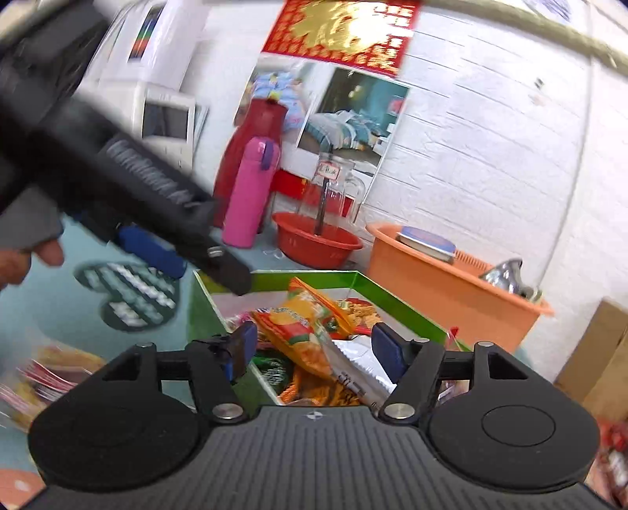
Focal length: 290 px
Query: How far does the camera sit from point 455,67 in cm?
Result: 50.0 centimetres
Query: Which has the lower depth value, point 457,240 or point 167,298?
Result: point 167,298
Query: Nearer to camera: point 156,433, or point 245,227?
Result: point 156,433
Query: Find the depth of point 186,141. I need it in cm.
Result: 70.8 centimetres
